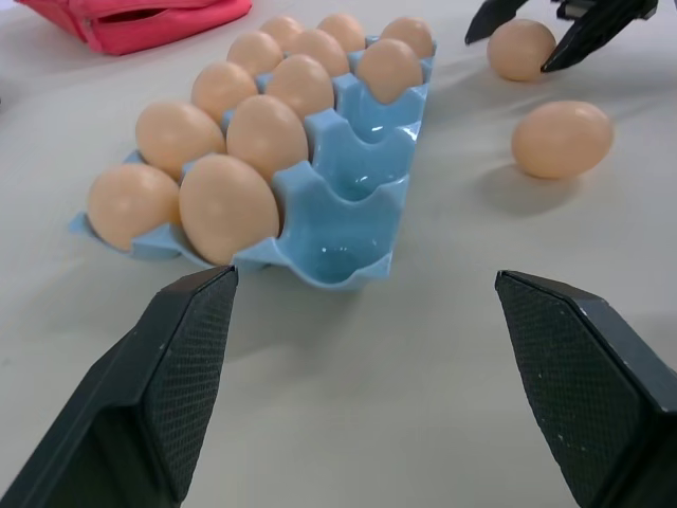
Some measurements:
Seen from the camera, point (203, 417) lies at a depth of eight centimetres.
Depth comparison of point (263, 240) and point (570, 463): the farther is point (263, 240).
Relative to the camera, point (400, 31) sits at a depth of twenty-eight centimetres.
